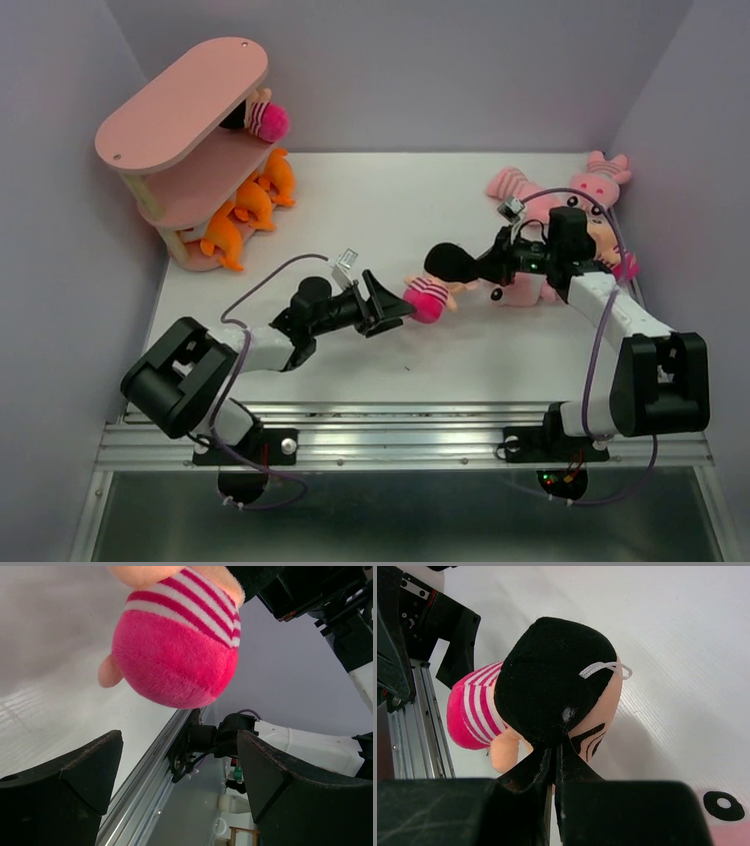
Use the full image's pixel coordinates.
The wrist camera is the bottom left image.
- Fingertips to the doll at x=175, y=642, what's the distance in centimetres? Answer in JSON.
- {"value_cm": 5.8}
